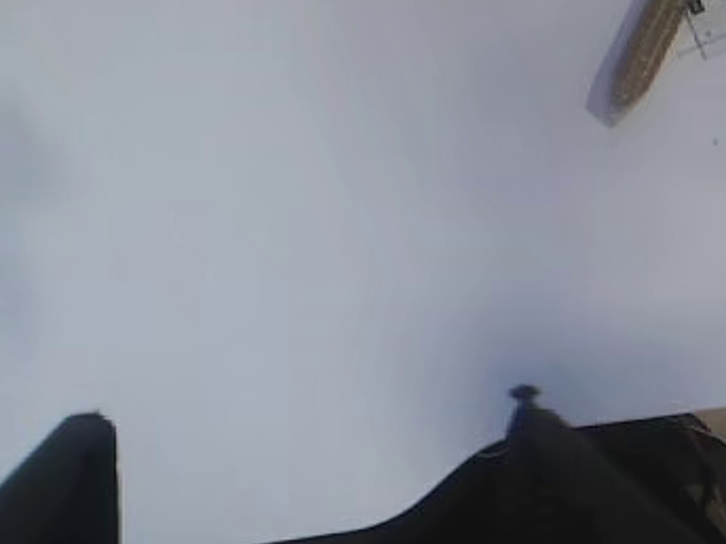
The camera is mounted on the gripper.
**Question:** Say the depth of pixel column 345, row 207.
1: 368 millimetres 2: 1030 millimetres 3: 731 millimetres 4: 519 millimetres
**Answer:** 1: 368 millimetres

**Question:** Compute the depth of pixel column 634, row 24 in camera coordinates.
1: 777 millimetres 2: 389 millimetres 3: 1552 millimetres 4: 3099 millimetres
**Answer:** 2: 389 millimetres

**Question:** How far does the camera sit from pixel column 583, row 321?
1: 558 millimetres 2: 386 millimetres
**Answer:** 2: 386 millimetres

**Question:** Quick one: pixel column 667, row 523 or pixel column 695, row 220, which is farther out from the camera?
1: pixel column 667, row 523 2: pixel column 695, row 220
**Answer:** 2: pixel column 695, row 220

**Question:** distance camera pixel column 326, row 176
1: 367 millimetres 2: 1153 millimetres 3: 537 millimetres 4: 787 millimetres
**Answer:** 1: 367 millimetres

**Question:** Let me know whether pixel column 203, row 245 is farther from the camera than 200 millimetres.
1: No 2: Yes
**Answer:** 2: Yes

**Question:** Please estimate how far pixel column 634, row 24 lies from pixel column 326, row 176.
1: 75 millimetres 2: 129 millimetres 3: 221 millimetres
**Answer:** 2: 129 millimetres

